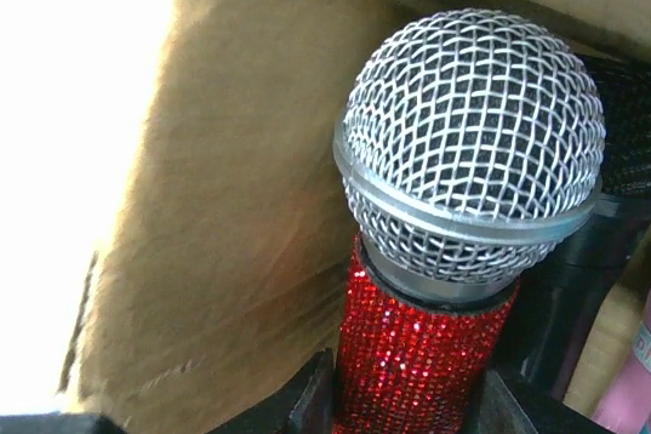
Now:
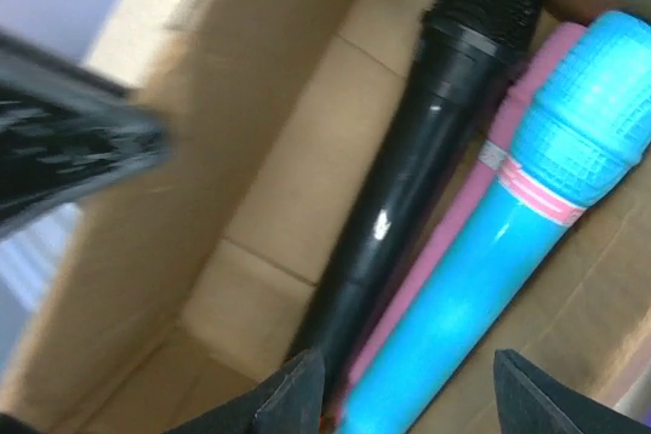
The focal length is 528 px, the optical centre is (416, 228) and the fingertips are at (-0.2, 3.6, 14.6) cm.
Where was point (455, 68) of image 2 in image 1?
[574, 244]
